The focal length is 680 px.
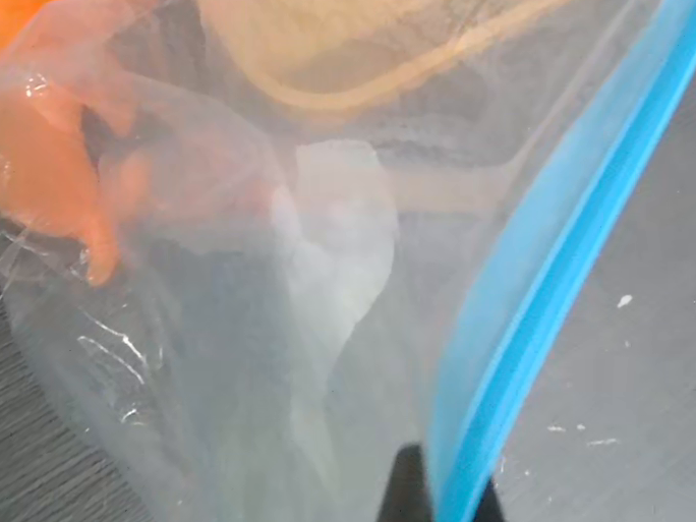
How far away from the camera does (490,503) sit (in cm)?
8.9

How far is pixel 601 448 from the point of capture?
0.385 meters

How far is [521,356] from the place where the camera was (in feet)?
0.268

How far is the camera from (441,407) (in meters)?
0.085

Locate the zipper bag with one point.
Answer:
(329, 60)

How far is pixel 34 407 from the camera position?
37.1 centimetres
